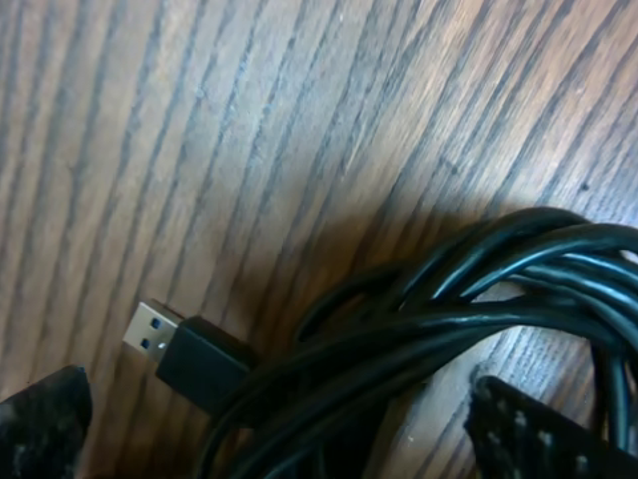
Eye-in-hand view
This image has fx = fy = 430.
[request] So how far away from us is pixel (306, 129) in this picture?
A) 17 centimetres
B) 10 centimetres
C) 6 centimetres
[reply] B) 10 centimetres
[request] How far does the camera sit from pixel (326, 52)?
A) 10 centimetres
B) 6 centimetres
[reply] A) 10 centimetres
[request] If you stretched a string from pixel (326, 52) straight to the USB plug at (154, 334), how long would it be?
A) 17 centimetres
B) 8 centimetres
C) 37 centimetres
[reply] B) 8 centimetres
[request] At what distance from the camera does the USB plug at (154, 334) appear?
A) 11 centimetres
B) 6 centimetres
[reply] A) 11 centimetres
[request] Pixel (16, 25) is how far from the camera?
A) 37 centimetres
B) 19 centimetres
C) 71 centimetres
D) 10 centimetres
[reply] D) 10 centimetres
[request] Please tell me the depth of pixel (298, 240) as seen from the camera.
A) 46 centimetres
B) 5 centimetres
C) 22 centimetres
D) 11 centimetres
[reply] D) 11 centimetres
[request] How far from the camera would you say pixel (225, 73) is?
A) 10 centimetres
B) 22 centimetres
[reply] A) 10 centimetres
